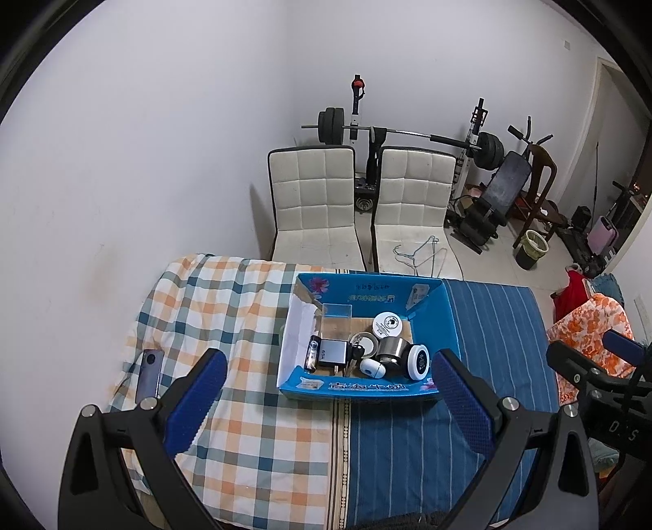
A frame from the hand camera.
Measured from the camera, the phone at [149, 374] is 18.4 inches away.
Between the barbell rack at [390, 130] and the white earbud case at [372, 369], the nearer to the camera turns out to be the white earbud case.
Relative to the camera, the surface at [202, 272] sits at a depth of 25.6 inches.
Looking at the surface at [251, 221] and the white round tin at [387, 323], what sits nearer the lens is the white round tin at [387, 323].
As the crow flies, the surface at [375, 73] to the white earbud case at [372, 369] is 84.4 inches.
